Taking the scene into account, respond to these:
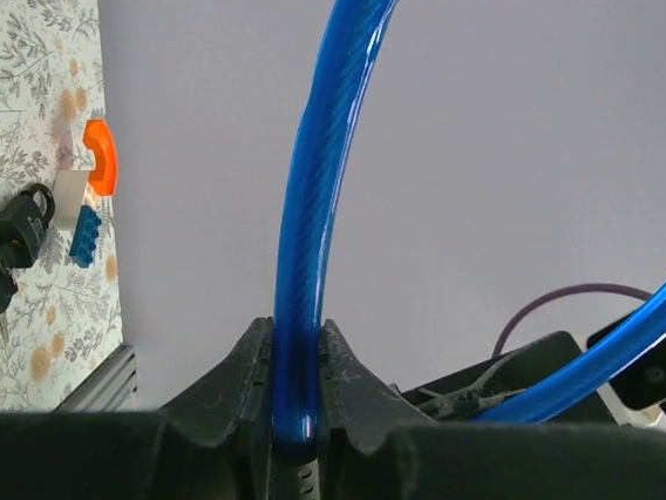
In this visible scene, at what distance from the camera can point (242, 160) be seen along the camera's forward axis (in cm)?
75.1

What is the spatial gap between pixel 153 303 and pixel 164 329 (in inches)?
1.84

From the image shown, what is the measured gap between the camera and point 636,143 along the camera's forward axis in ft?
2.457

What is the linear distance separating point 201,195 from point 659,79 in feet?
2.207

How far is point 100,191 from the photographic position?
0.576 meters

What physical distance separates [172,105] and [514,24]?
496 millimetres

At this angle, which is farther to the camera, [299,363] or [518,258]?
[518,258]

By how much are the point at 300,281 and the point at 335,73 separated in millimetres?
45

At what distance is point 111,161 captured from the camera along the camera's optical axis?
0.587 meters

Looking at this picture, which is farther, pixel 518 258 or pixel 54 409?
pixel 518 258

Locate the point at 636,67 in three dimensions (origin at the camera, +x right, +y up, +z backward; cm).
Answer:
(41.9, 25.3, -72.9)

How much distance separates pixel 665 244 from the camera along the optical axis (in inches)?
30.69

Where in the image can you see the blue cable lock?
(315, 188)

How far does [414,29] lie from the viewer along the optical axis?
722mm

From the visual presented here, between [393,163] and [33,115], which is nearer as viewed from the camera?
[33,115]

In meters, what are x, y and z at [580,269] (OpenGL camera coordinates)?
(0.374, -0.030, -0.784)

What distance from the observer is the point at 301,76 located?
2.402 feet

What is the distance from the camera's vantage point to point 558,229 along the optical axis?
30.42 inches
